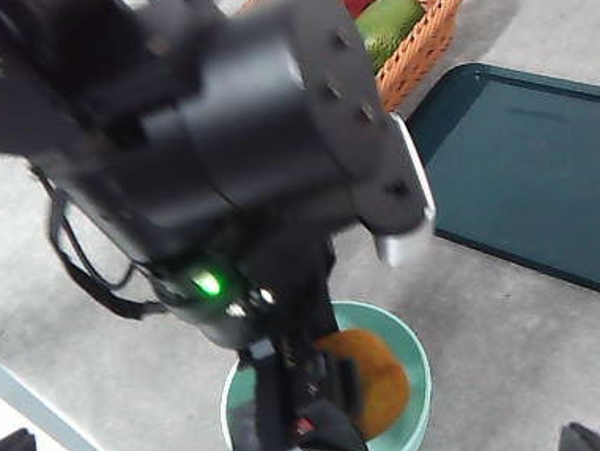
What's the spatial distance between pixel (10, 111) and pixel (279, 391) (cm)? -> Approx. 15.9 cm.
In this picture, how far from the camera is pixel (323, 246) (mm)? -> Approx. 288 mm.
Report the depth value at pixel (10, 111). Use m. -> Approx. 0.209 m.
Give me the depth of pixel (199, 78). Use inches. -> Approx. 8.3 in.
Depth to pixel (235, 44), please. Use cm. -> Approx. 21.0 cm.
